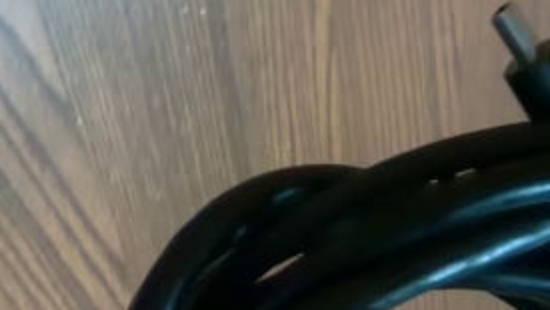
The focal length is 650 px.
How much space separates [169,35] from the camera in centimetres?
30.4

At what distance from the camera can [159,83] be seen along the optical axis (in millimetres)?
311

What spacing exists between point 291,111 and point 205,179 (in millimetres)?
66

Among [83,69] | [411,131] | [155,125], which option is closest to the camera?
[83,69]

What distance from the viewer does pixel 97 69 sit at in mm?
284

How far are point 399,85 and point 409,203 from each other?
366 millimetres

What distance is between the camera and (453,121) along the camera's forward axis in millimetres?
510

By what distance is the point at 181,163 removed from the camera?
34.1 centimetres

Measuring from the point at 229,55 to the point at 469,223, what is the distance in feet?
0.85

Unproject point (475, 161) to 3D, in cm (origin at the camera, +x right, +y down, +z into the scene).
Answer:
(2.5, 0.1, 9.0)

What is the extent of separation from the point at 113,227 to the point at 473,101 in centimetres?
30.6

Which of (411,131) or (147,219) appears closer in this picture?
(147,219)

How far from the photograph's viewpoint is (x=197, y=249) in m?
0.09

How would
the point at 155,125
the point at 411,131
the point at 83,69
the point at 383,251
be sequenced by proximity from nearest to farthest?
the point at 383,251, the point at 83,69, the point at 155,125, the point at 411,131

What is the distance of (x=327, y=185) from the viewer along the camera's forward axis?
9.2 cm

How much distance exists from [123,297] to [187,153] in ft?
0.29

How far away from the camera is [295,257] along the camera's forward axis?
0.294ft

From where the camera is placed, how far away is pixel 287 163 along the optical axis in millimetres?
399

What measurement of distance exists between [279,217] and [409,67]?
369 millimetres

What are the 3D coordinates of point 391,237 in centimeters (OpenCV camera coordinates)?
(1.4, 1.0, 8.3)

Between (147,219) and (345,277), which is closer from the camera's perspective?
(345,277)

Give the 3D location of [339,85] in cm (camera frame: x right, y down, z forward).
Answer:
(3.7, -4.2, 40.2)

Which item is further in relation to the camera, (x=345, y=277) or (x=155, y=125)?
(x=155, y=125)
